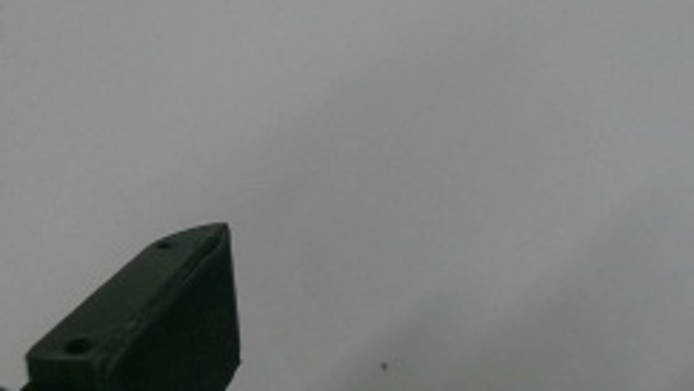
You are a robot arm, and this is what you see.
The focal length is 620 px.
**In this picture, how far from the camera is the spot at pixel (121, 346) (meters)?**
about 0.069 m

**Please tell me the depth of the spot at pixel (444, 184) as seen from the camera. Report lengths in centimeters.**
about 15.0 cm

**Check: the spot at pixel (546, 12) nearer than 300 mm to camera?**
yep

